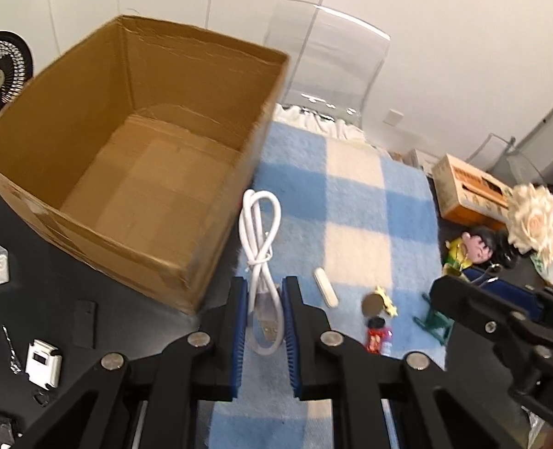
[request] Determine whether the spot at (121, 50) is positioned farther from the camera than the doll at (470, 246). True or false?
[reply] False
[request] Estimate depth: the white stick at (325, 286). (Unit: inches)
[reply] Approx. 16.0 inches
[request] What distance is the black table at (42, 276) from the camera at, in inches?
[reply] Approx. 12.1 inches
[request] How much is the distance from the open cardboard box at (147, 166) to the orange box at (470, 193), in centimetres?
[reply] Approx. 65.1 centimetres
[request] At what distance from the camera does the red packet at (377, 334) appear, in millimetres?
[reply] Approx. 391 millimetres
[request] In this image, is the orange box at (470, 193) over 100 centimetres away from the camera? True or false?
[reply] False
